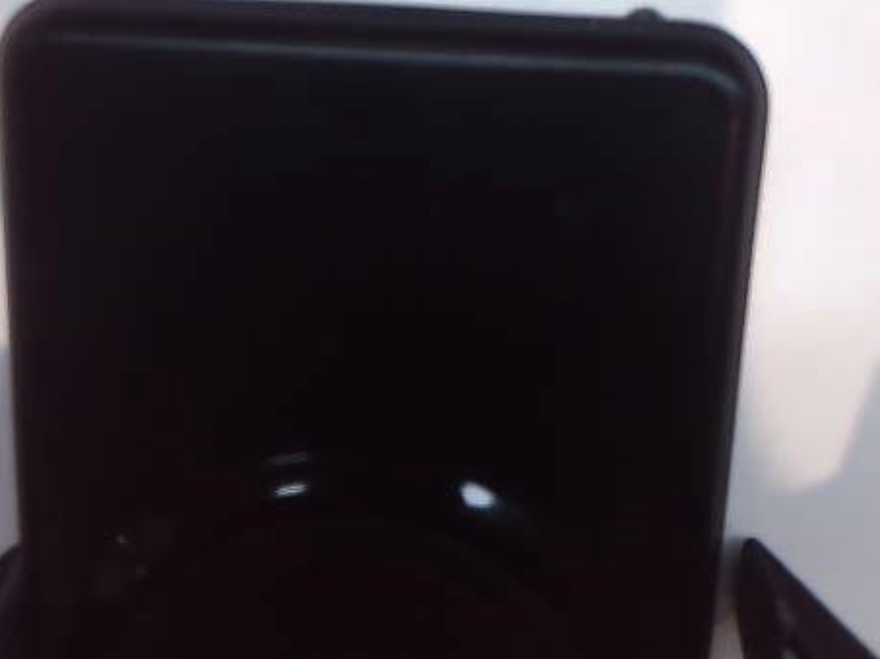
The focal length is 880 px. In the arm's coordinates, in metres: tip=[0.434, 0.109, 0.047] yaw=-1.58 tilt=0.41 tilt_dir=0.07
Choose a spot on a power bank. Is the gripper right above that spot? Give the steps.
Power bank: at (375, 336)
Going straight down, the gripper lands at: (390, 557)
Offset right in the image: about 0.000 m
Offset up in the image: about 0.027 m
Image right, in the arm's axes = (cos(yaw), sin(yaw)) = (cos(-1.58), sin(-1.58)) = (-0.009, -1.000)
Image up, in the arm's axes = (-sin(yaw), cos(yaw)) = (1.000, -0.009)
Move = offset right * image right + offset up * image up = 0.000 * (-0.009, -1.000) + 0.027 * (1.000, -0.009) = (0.027, 0.000) m
New position = tip + move = (0.434, 0.109) + (0.027, 0.000) = (0.461, 0.109) m
Distance to move = sqrt(0.027^2 + 0.000^2) = 0.027 m
Lined up (within 0.02 m)? 0.027 >= 0.02, so no
